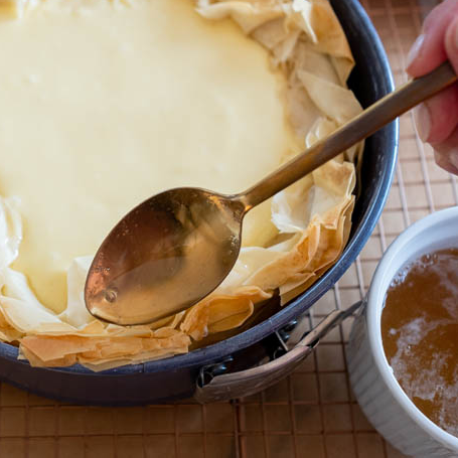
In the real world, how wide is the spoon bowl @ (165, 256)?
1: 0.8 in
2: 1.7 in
2: 1.7 in
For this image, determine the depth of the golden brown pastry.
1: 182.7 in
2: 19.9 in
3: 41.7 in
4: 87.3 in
2: 19.9 in
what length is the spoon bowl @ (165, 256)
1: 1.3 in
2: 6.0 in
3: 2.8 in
3: 2.8 in
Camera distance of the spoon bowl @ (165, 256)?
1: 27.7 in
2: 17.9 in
2: 17.9 in
